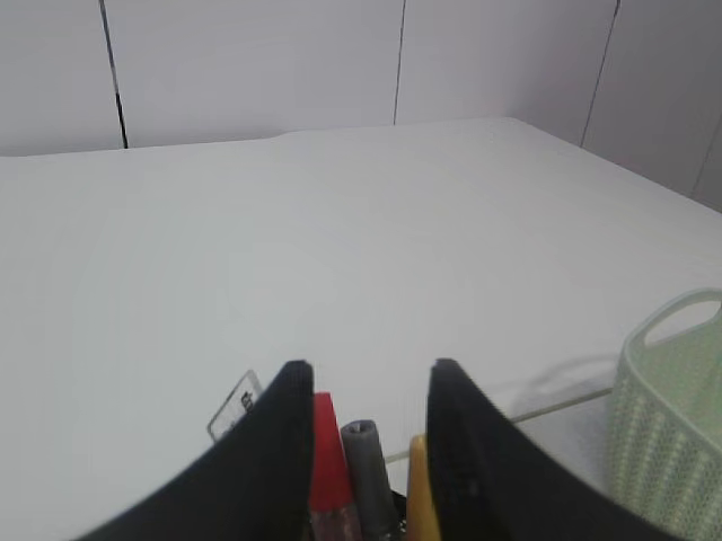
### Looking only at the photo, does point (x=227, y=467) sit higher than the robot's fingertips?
No.

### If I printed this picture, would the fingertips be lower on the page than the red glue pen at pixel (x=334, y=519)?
No.

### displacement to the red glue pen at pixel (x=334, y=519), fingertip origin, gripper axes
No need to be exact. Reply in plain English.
Shift 1 cm to the left, 7 cm down and 3 cm forward.

